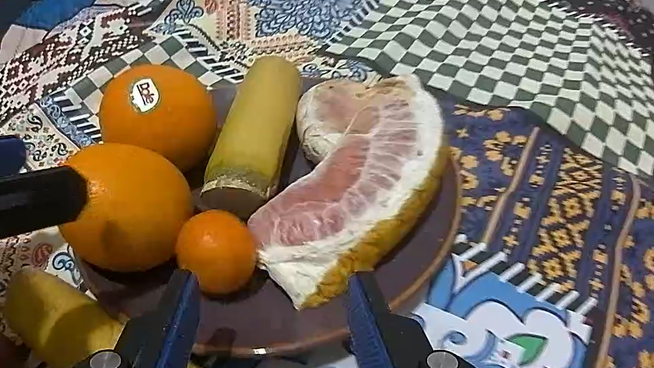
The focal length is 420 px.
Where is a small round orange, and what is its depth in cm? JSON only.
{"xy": [215, 245], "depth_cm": 15.7}
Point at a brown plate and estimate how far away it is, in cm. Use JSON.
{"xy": [257, 320], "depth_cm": 15.2}
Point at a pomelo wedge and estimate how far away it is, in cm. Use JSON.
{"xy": [347, 214], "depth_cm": 15.9}
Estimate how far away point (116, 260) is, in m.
0.16
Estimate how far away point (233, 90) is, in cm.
26.8
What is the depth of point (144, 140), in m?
0.20
